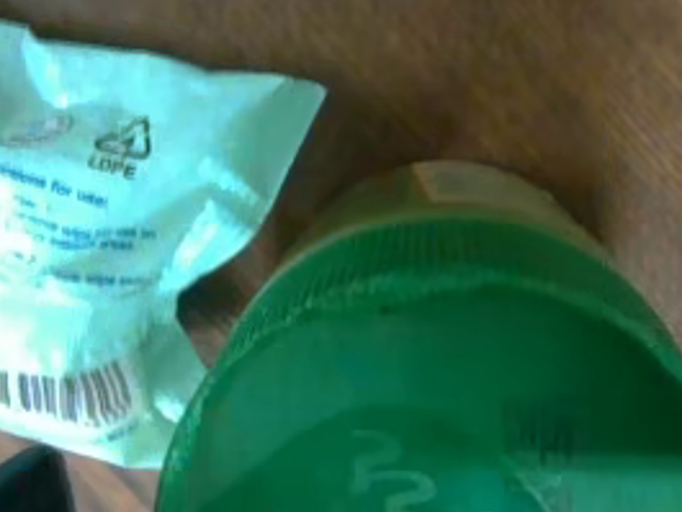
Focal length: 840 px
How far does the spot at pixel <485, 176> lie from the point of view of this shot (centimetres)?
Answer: About 15.3 cm.
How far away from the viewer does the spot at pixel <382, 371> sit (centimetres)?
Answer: The camera is 8.9 cm from the spot at pixel <382, 371>.
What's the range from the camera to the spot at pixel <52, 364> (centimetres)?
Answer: 14.0 cm, roughly.
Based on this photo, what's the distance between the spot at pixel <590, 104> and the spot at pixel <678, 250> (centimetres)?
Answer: Around 3.6 cm, point to point.
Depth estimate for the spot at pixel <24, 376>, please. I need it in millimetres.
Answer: 141 mm, roughly.
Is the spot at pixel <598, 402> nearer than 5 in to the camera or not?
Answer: Yes
